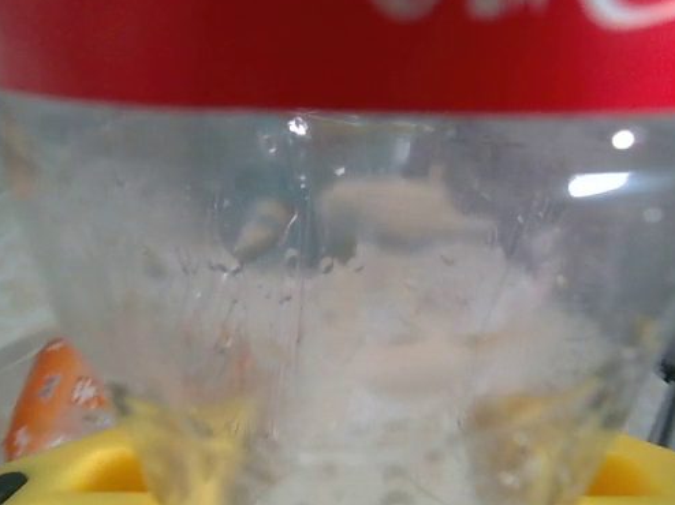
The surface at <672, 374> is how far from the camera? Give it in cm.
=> 69.9 cm
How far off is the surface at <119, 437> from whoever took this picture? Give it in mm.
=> 76 mm
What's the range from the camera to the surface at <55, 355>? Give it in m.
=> 0.371 m
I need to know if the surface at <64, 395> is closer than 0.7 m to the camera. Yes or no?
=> yes
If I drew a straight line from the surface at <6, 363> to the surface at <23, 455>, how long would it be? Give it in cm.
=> 12.6 cm
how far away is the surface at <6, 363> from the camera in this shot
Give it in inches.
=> 17.1 in
